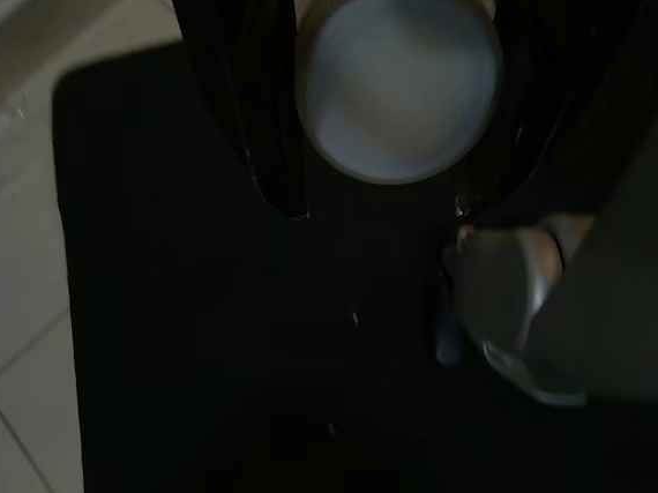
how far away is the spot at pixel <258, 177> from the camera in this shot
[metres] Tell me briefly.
Its depth is about 0.084 m.
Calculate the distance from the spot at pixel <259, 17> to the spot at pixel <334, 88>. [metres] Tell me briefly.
About 0.017 m.
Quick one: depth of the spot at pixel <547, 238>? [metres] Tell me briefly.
Looks like 0.250 m.
